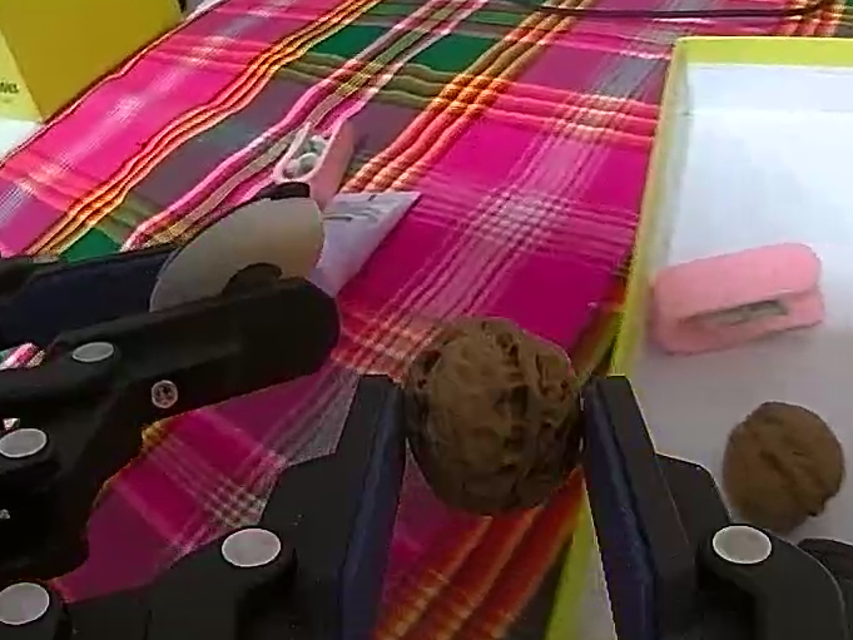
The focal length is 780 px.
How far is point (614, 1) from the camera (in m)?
0.41
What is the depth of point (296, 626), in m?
0.07
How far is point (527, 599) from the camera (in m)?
0.17
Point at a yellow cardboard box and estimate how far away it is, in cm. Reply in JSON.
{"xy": [69, 19], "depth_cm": 45.4}
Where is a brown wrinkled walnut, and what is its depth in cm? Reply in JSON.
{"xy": [494, 403], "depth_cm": 11.2}
